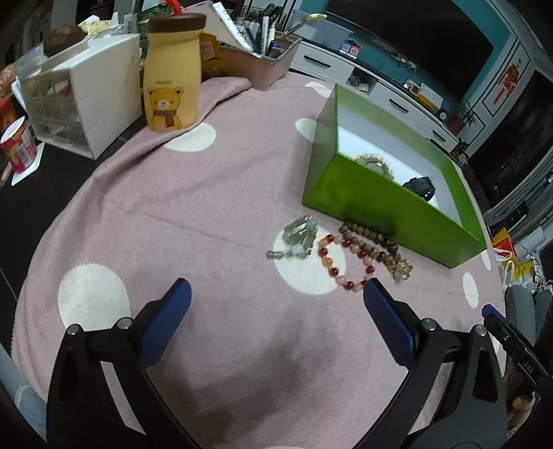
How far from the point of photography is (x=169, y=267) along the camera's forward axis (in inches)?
5.63

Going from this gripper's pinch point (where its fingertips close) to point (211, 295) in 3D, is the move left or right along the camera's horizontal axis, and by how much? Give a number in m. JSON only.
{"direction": "left", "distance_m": 0.047}

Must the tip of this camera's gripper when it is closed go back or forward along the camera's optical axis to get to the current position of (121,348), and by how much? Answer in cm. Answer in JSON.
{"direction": "back", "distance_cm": 8.3}

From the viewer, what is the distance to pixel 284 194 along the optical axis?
0.704 feet

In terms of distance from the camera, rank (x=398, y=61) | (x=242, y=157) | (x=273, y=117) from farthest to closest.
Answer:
(x=398, y=61) → (x=273, y=117) → (x=242, y=157)

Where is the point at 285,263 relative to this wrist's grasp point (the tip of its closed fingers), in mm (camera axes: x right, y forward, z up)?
(8, 45, -3)

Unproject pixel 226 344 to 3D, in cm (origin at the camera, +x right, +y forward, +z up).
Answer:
(-3.5, 12.7, -8.8)

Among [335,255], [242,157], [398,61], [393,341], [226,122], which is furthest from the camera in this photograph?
[398,61]

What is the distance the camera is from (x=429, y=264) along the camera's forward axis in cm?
23.3

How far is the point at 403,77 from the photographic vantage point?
1483 millimetres

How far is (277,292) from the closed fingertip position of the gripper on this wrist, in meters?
0.037

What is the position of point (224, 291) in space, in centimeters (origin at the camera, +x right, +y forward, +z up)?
(-3.8, 14.8, -5.4)

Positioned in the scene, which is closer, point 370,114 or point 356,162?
point 356,162

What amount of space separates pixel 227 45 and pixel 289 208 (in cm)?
27.9

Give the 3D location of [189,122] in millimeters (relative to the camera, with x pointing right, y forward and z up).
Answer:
(-105, 224, 117)

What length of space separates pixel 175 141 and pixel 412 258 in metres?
0.319

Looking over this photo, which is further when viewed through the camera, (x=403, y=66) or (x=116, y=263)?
(x=403, y=66)

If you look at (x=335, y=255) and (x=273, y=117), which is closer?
(x=335, y=255)

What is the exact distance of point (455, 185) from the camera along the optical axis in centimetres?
28.2

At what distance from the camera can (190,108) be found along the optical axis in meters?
0.211

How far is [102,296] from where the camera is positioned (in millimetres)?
111

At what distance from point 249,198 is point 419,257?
0.751 feet

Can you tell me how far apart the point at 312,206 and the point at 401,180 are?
0.209 m

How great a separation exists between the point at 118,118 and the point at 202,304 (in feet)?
0.738

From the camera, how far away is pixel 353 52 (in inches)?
51.25

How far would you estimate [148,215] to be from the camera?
0.157m

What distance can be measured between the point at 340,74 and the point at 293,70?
1.334 ft
